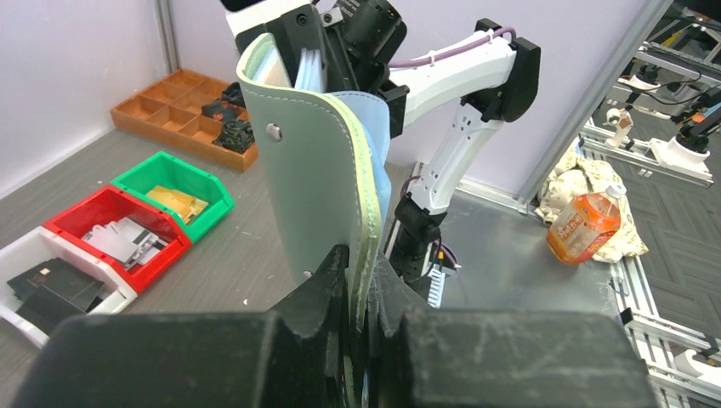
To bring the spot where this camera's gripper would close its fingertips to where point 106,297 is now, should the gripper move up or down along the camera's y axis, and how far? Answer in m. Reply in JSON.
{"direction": "down", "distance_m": 0.118}

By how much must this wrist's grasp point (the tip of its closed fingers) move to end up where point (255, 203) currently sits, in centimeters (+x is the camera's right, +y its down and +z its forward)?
(-22.3, -2.4, 64.2)

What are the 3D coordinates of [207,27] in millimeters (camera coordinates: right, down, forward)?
(-389, -457, 931)

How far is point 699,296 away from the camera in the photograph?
82.14 inches

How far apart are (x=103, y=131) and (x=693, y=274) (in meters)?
3.01

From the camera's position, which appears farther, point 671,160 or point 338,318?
point 671,160

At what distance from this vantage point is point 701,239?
247.2 centimetres

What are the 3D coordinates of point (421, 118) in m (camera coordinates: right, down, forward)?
(0.153, -0.219, 0.917)

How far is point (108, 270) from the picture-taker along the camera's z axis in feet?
1.78

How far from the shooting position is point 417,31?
0.79m

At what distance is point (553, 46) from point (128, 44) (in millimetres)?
950

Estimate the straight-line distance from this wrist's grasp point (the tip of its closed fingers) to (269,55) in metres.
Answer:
0.15

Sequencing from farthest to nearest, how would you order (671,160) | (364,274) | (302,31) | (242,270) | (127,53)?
(671,160) → (127,53) → (242,270) → (302,31) → (364,274)

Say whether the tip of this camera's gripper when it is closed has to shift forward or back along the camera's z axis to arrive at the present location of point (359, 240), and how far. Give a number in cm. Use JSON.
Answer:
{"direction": "back", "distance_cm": 4.7}

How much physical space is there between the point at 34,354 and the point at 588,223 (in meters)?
0.98

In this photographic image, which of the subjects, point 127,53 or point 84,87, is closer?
point 84,87

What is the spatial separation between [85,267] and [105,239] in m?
0.08

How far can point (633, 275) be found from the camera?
851 mm

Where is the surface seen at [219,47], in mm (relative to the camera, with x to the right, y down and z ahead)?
(-368, -418, 958)

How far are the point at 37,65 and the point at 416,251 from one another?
2.625ft

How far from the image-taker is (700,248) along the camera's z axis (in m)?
2.40

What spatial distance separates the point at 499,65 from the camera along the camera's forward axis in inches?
18.11

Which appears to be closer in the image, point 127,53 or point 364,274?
point 364,274

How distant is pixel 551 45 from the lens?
0.73 metres

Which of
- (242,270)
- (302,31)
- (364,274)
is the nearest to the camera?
(364,274)

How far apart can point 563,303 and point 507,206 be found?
27.9 cm

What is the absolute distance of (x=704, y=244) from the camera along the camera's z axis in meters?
2.44
